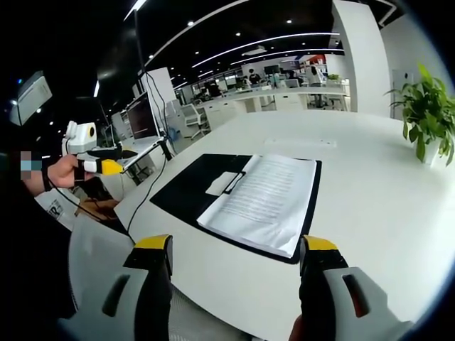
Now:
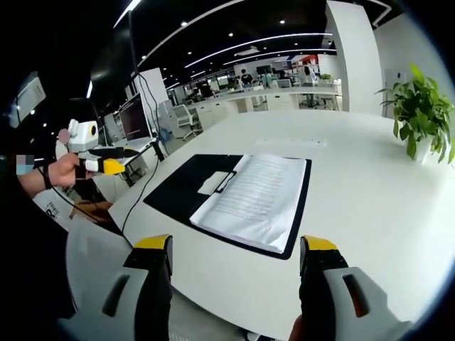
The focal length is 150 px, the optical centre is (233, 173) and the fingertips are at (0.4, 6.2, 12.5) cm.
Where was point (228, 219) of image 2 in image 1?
[237, 221]
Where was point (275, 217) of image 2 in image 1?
[285, 220]
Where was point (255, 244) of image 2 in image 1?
[263, 248]
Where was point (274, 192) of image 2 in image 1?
[283, 193]
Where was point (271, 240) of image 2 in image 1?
[281, 244]
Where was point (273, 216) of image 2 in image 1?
[282, 219]
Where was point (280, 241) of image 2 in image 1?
[289, 246]
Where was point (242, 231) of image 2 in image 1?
[250, 234]
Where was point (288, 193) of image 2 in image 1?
[298, 195]
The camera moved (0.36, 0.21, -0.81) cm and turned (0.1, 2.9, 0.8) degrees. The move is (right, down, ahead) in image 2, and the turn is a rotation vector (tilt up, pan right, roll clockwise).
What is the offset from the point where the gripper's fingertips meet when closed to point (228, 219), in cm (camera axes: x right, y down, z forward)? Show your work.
In image 1: (237, 221)
Lens distortion: small
With the camera's turn undone = (237, 221) rotated by (-0.1, -2.9, -0.8) degrees = (230, 221)
Disparity in x = 230 - 228 = 2 px, too small to triangulate
Estimated depth ≈ 30.1 cm
Right of the camera ≈ -1.0 cm
Down from the camera ≈ 9.4 cm
Offset = (right, down, depth) - fingertips = (-1.0, 9.4, 30.1) - (0.4, 6.2, 12.5) = (-1.4, 3.2, 17.6) cm
Between the fingers? no
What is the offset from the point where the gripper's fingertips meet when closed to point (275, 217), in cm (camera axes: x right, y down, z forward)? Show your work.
In image 1: (285, 220)
Lens distortion: small
With the camera's turn undone = (285, 220) rotated by (-0.1, -2.9, -0.8) degrees = (277, 219)
Disparity in x = 277 - 275 = 2 px, too small to triangulate
Estimated depth ≈ 27.3 cm
Right of the camera ≈ 8.1 cm
Down from the camera ≈ 8.4 cm
Offset = (right, down, depth) - fingertips = (8.1, 8.4, 27.3) - (0.4, 6.2, 12.5) = (7.7, 2.2, 14.8) cm
Between the fingers? no
